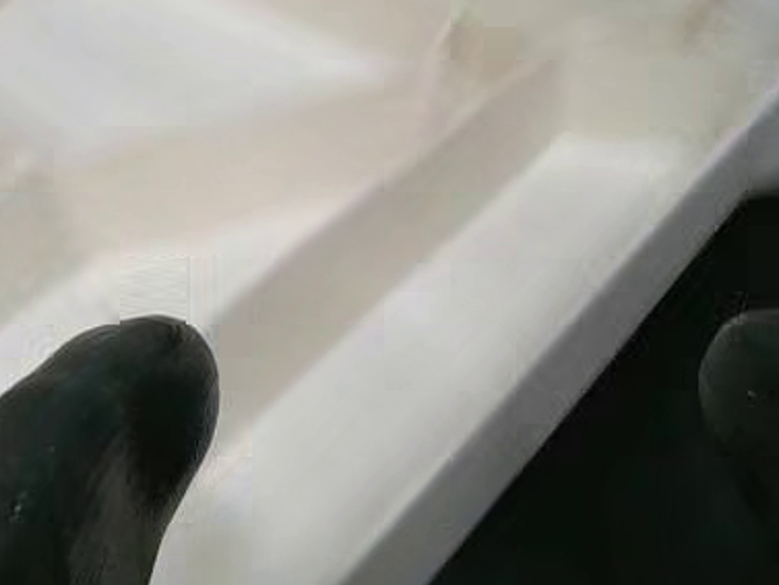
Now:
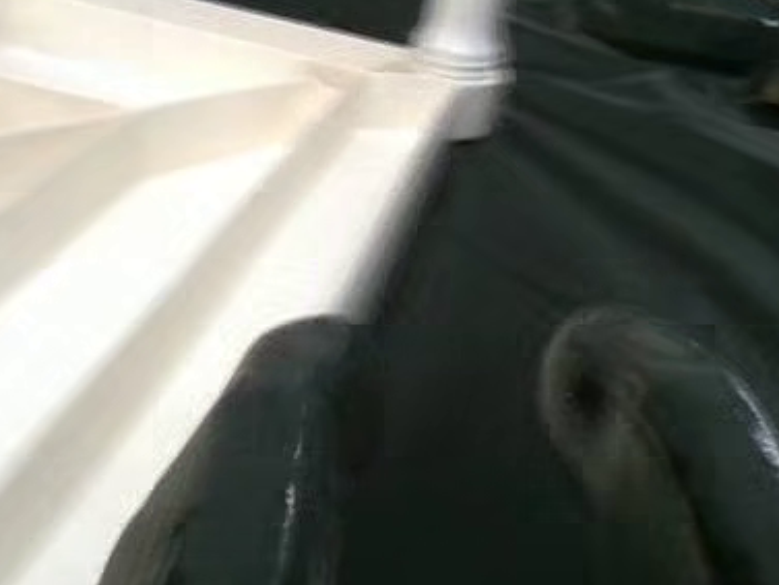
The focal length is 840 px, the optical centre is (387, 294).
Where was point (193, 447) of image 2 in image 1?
on the gripper
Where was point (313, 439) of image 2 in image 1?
on the gripper
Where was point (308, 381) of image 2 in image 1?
on the gripper
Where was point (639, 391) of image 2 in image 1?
on the gripper
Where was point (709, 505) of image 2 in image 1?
on the gripper
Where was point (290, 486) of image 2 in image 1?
on the gripper
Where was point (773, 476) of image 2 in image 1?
on the gripper
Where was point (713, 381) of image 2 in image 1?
on the gripper
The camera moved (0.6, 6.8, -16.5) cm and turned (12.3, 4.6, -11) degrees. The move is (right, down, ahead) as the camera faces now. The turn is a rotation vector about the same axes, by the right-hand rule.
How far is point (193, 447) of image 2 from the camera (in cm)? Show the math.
Match in image 1: it moves with the camera, so can't triangulate
Estimated depth ~ 7.3 cm
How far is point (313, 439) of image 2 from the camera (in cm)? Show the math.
Match in image 1: it moves with the camera, so can't triangulate
Estimated depth ~ 7.0 cm
